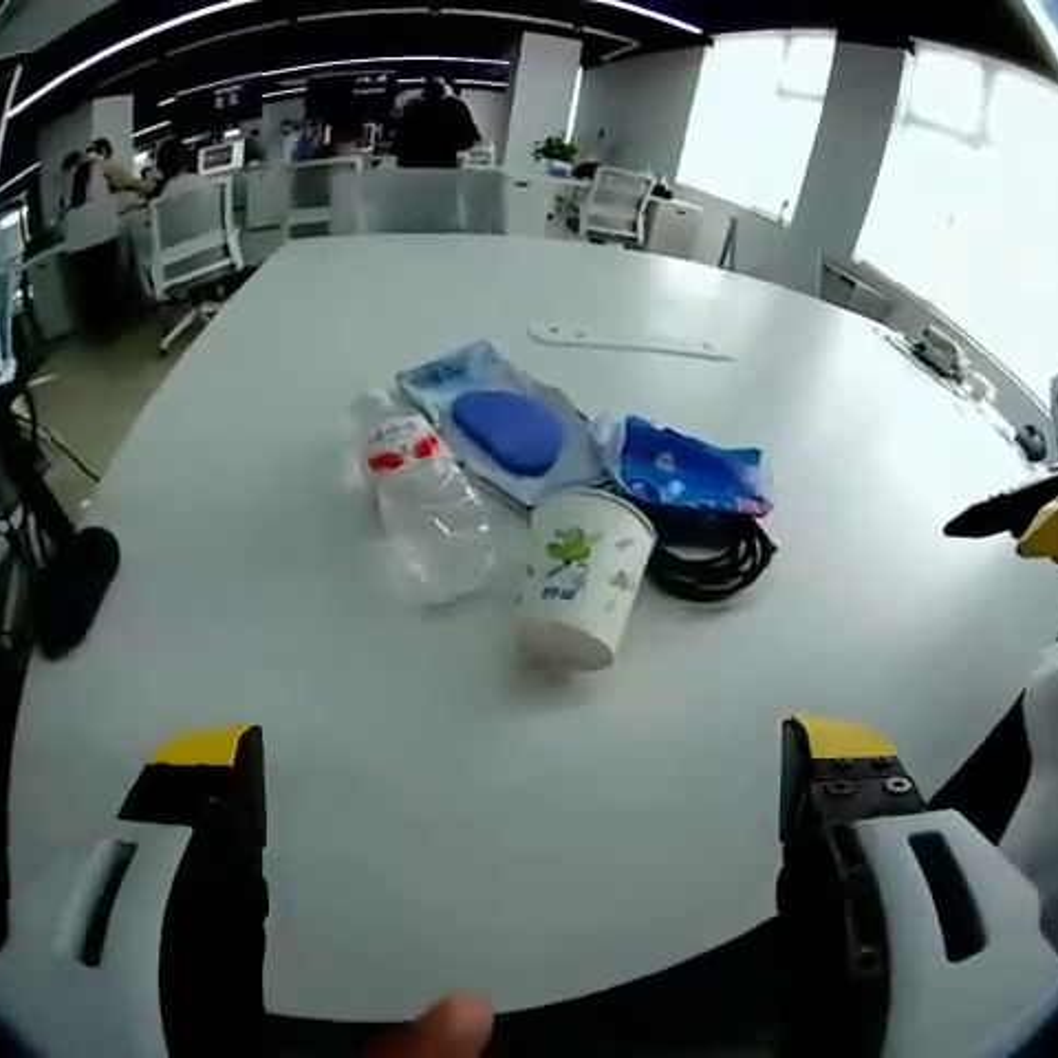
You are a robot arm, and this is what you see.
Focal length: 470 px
position of the paper cup wrt camera, x right, y down, z forward, units cm?
=> [2.8, 2.6, 22.1]
Along the camera axes (x right, y down, z forward), how far is the blue packet from the camera in each direction? Give signed values in cm.
=> [12.6, -4.2, 34.1]
Find the blue pouch in the camera frame (x right, y down, z forward) and report its coordinates in cm.
=> [-1.4, -7.9, 37.4]
